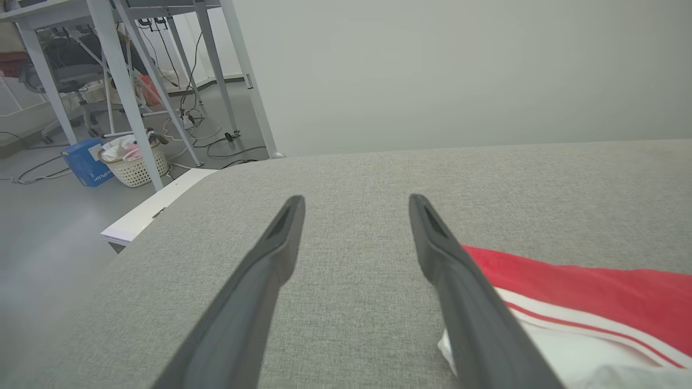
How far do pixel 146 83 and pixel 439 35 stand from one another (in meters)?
2.851

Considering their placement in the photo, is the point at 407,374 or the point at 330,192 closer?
the point at 407,374

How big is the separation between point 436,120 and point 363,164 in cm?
30.5

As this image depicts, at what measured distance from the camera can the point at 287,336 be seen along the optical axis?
0.640ft

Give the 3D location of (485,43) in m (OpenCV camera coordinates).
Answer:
(0.270, -0.273, 0.501)

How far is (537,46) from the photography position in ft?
1.598

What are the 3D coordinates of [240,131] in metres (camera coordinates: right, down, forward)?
(-0.666, -0.340, 1.661)

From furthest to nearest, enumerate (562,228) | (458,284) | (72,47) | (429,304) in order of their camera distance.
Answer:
(72,47)
(562,228)
(429,304)
(458,284)

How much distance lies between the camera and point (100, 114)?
2124 mm

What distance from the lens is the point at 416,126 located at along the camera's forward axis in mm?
626

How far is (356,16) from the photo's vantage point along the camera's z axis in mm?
513

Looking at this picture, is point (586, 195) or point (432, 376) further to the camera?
point (586, 195)

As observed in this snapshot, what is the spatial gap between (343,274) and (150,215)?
704mm

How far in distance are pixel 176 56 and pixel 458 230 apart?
2.757m

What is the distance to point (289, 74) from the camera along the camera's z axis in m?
0.606

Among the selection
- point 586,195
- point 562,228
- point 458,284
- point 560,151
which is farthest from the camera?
point 560,151

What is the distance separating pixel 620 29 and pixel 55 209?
2.244 m

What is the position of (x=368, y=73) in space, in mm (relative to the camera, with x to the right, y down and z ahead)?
(51, -242, 573)

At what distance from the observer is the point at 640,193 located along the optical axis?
0.845 feet

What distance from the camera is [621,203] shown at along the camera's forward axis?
9.81 inches

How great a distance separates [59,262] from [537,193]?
149.1cm

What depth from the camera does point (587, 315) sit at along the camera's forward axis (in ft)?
0.526
